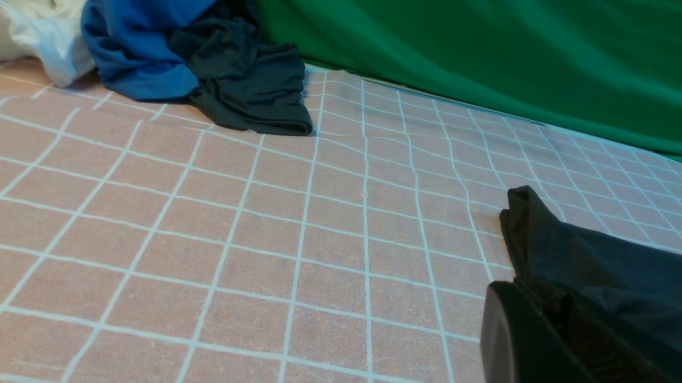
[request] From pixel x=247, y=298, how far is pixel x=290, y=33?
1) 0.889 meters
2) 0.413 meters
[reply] 2) 0.413 meters
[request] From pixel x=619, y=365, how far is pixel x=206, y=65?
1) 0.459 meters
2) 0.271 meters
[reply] 1) 0.459 meters
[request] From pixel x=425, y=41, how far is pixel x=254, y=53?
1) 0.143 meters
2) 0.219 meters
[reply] 2) 0.219 meters
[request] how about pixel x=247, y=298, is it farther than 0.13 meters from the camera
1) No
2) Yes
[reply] 2) Yes
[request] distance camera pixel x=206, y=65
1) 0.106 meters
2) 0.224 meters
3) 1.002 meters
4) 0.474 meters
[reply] 4) 0.474 meters
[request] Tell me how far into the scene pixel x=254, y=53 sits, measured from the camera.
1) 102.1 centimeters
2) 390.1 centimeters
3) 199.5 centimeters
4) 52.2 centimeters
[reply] 4) 52.2 centimeters
